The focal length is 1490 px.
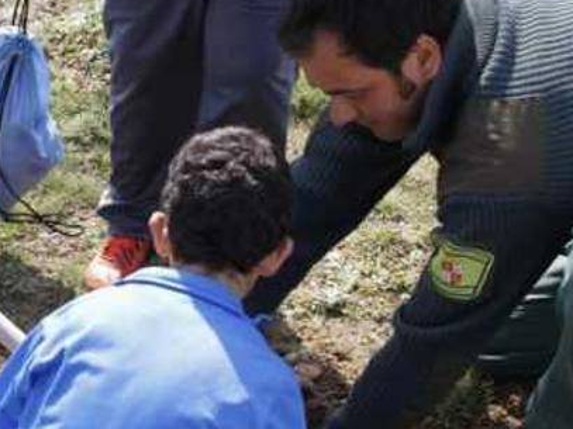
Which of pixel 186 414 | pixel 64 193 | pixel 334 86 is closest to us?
pixel 186 414

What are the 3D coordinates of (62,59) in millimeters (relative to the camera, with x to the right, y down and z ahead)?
(-790, -546, 5203)

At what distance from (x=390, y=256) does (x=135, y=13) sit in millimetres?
1063

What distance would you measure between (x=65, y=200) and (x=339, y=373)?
3.82ft

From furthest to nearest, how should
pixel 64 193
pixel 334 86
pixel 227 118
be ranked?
pixel 64 193 > pixel 227 118 > pixel 334 86

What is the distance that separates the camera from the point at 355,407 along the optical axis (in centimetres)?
303

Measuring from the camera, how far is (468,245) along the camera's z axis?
283 centimetres

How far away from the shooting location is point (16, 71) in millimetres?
3949

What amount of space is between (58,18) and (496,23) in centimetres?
289

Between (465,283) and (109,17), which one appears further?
(109,17)

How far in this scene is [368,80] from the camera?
2.81 meters

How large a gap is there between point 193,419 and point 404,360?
0.78 m

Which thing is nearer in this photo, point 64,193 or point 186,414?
point 186,414

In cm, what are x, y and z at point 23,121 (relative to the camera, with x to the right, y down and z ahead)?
(-70, -25, 394)

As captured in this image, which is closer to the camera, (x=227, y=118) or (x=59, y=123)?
(x=227, y=118)

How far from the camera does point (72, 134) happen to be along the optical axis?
4.81 m

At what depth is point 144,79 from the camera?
12.6ft

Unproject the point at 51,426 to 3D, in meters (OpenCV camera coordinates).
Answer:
(-0.37, 0.33, 2.31)

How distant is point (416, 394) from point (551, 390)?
1.08 ft

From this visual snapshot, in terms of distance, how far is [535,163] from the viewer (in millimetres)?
2790

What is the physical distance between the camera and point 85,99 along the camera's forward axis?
16.3 ft

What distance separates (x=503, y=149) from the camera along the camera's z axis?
109 inches

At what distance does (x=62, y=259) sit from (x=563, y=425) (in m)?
1.66
